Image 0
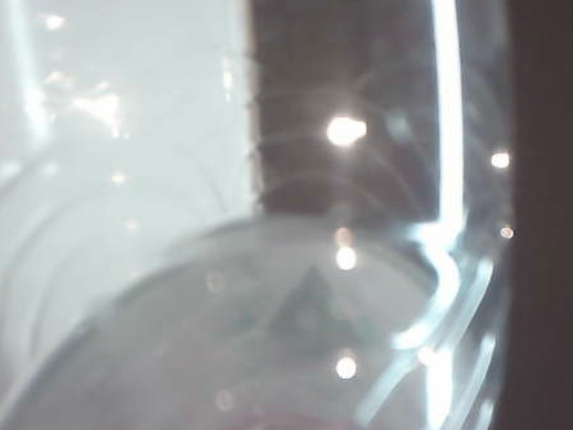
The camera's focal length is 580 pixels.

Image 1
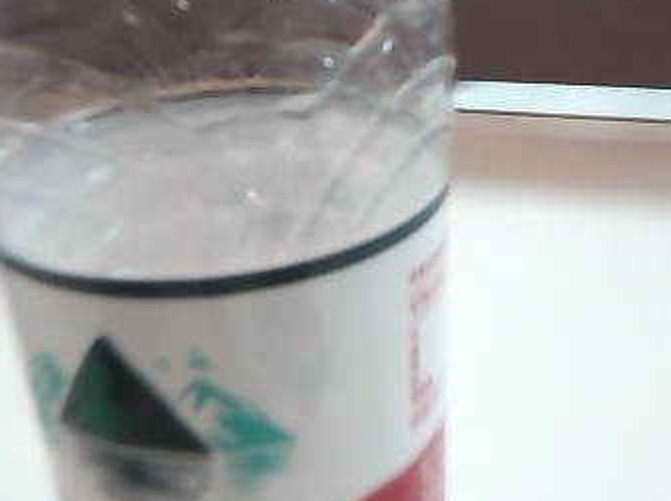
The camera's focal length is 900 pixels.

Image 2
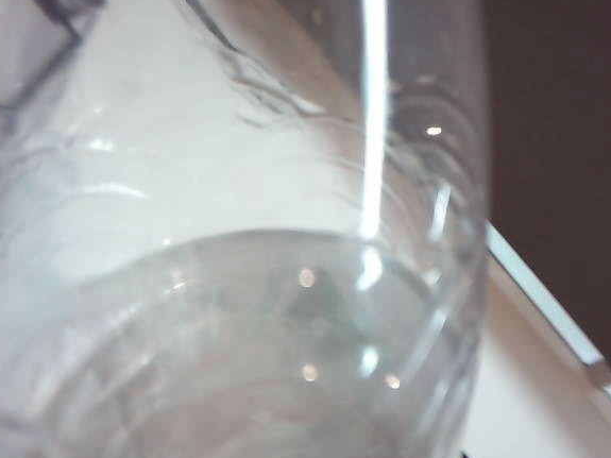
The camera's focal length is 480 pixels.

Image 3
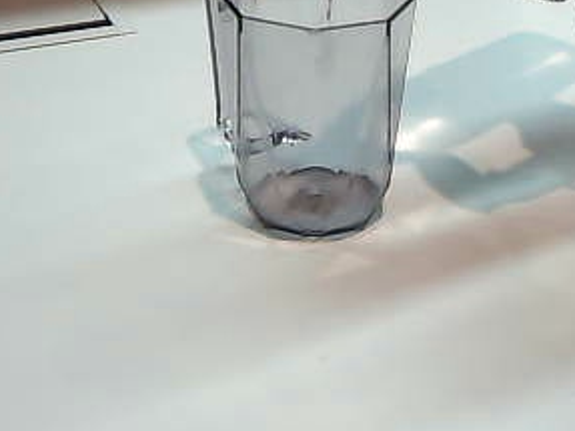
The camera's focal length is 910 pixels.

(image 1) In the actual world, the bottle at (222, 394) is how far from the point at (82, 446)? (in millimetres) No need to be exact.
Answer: They're about 22 millimetres apart.
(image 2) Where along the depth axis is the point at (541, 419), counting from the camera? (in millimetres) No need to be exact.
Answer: Around 325 millimetres.
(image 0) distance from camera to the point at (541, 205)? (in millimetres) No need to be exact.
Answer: Looks like 374 millimetres.
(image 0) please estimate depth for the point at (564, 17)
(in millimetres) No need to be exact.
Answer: The depth is 359 millimetres.
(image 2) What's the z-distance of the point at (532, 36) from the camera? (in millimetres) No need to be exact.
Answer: Approximately 353 millimetres.
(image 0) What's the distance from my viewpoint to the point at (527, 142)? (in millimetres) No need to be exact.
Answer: The camera is 371 millimetres from the point at (527, 142).
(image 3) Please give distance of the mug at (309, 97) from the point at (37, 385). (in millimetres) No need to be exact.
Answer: The distance is about 148 millimetres.
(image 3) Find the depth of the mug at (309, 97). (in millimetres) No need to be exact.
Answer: Maybe 364 millimetres.
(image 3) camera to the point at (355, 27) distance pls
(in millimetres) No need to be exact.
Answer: Estimated at 345 millimetres.
